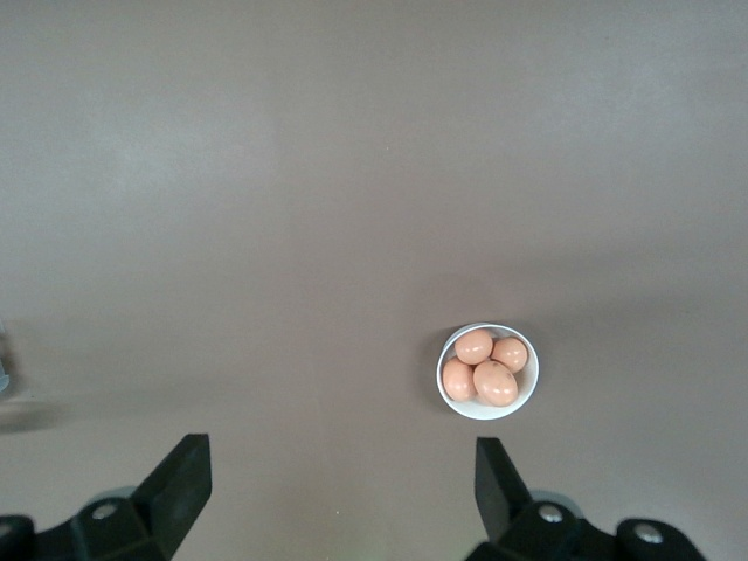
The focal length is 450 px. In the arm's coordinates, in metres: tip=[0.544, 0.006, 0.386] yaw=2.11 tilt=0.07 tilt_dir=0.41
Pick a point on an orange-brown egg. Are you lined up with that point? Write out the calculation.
Orange-brown egg: at (456, 374)
Going straight down, the gripper lands at: (367, 271)
Offset right in the picture ≈ 0.101 m
Offset up in the picture ≈ -0.115 m
Picture right, in the arm's axes = (cos(yaw), sin(yaw)) = (cos(2.11), sin(2.11)) = (-0.513, 0.858)
Picture up, in the arm's axes = (-sin(yaw), cos(yaw)) = (-0.858, -0.513)
Move = offset right * picture right + offset up * picture up = 0.101 * (-0.513, 0.858) + (-0.115) * (-0.858, -0.513) = (0.047, 0.146) m
Target = tip + move = (0.544, 0.006) + (0.047, 0.146) = (0.591, 0.152) m
Length of the move = sqrt(0.047^2 + 0.146^2) = 0.153 m
Lined up (within 0.02 m)? 0.153 >= 0.02, so no
